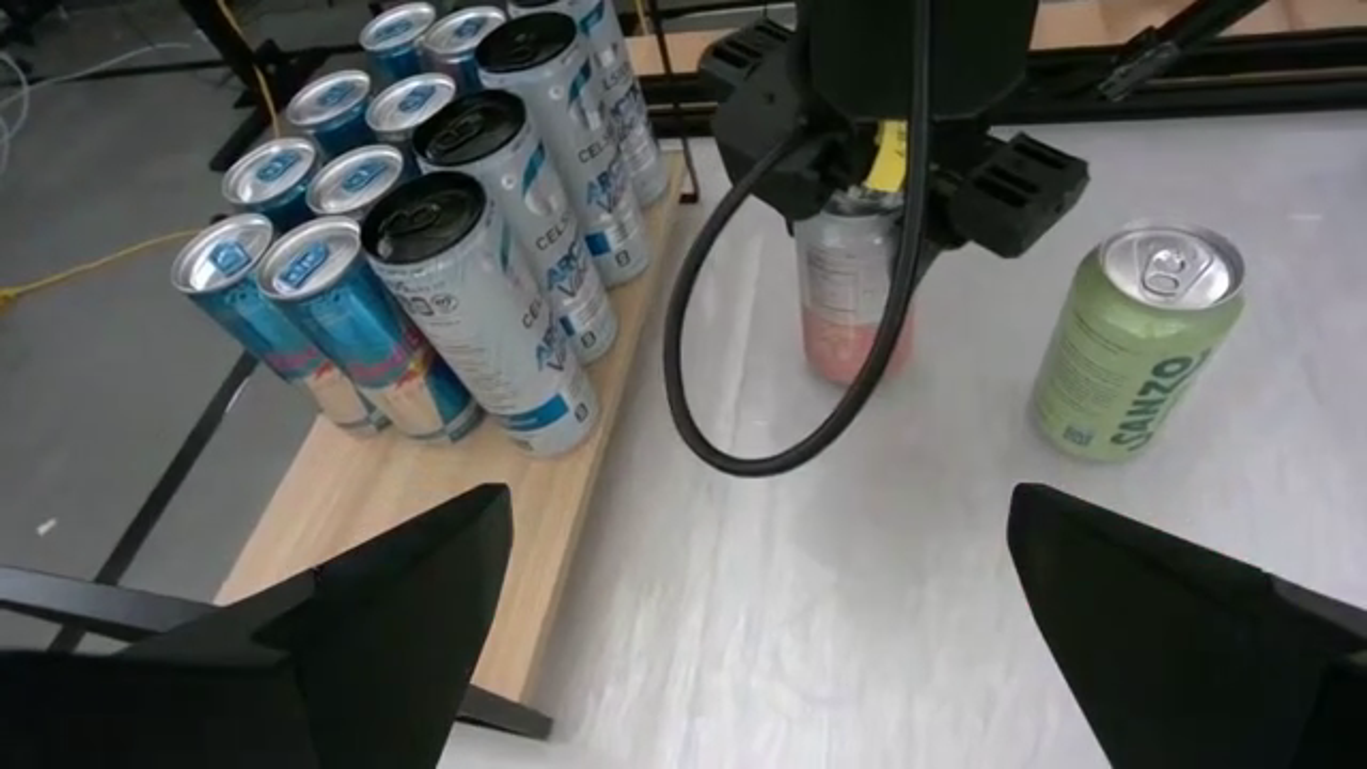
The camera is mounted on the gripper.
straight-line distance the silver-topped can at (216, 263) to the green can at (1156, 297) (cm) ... 41.7
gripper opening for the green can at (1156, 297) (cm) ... 6.3
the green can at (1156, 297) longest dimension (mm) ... 123
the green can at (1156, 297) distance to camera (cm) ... 28.0
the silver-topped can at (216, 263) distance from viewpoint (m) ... 0.323
